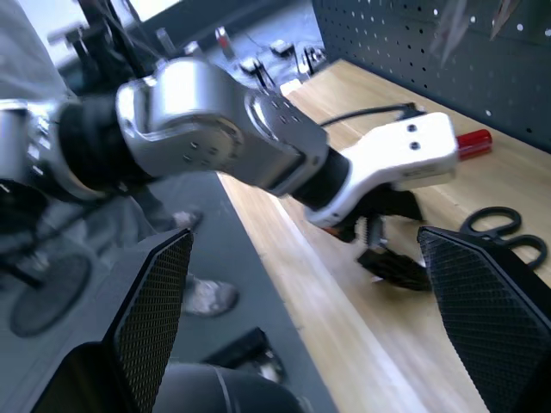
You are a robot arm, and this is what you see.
From where this photo was taken, how far away is the spot at pixel [22, 194] in centimeters?

22.7 centimetres

dist the spot at pixel [22, 194] to the spot at pixel [207, 294] in centimeters?

92.1 centimetres

camera-to-spot at pixel [462, 20] minus camera-to-spot at pixel [310, 213] in centimeters?

6.5 centimetres

In the actual world, the spot at pixel [424, 126] is how far from the spot at pixel [462, 20] in centimeters?

18.6 centimetres

Tell me how far it is between the spot at pixel [482, 360] and the spot at pixel [107, 108]. Report lengths in centimeters.

21.8 centimetres

From this vantage point, how far off is the spot at pixel [207, 294] in centimeters?

109.9 centimetres

So how far away from us is the spot at pixel [424, 126] in this picture in centimeters?

22.2 centimetres

